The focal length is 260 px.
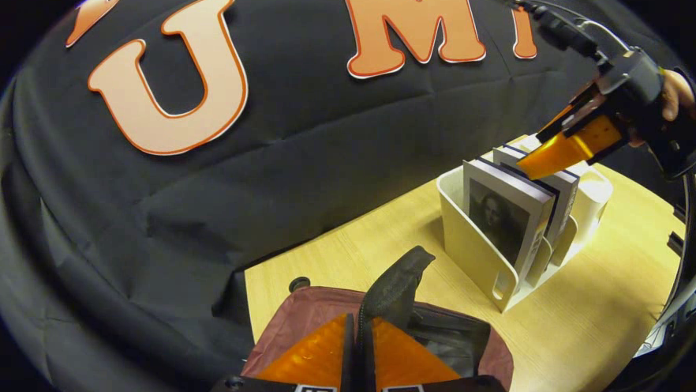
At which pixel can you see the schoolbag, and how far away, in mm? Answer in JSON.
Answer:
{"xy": [312, 308], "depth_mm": 378}

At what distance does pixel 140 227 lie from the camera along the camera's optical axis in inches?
16.72

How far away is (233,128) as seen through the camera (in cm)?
40.5

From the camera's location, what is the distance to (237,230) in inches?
21.33

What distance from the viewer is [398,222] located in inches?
25.03

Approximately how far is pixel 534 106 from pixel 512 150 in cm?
60.3

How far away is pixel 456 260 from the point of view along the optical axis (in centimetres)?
47.7

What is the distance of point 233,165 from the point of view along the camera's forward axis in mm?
449

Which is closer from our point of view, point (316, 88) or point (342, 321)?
point (342, 321)

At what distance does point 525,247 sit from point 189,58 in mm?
614

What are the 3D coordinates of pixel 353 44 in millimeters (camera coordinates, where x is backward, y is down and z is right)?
(-377, -309, 10)

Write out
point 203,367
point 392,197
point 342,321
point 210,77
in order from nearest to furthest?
point 342,321 < point 210,77 < point 203,367 < point 392,197

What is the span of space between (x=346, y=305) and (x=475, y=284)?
261 millimetres

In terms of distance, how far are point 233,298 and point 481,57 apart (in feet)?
3.131

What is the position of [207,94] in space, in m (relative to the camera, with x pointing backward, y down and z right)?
(-0.344, -0.198, -0.233)

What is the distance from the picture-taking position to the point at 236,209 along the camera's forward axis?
50.9 centimetres

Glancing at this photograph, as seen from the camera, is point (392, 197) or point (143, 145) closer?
point (143, 145)

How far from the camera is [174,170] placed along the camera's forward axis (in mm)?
401
